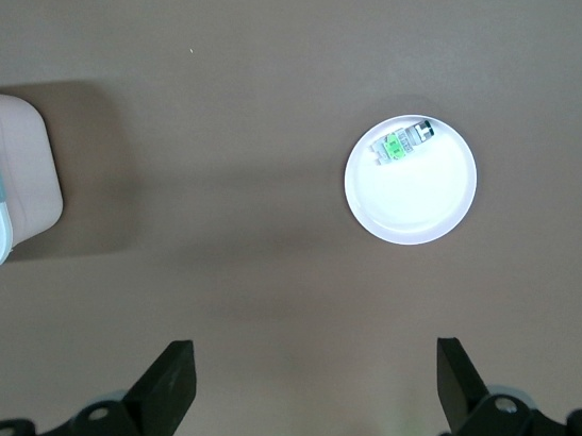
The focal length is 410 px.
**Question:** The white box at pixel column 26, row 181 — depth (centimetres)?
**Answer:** 52.3 cm

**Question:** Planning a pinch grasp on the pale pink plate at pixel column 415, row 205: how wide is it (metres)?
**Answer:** 0.186 m

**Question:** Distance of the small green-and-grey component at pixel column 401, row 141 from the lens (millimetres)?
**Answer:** 553 mm

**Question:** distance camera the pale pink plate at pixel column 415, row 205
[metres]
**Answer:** 0.599 m

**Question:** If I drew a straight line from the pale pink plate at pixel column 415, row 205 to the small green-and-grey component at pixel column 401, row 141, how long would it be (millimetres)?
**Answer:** 102 mm

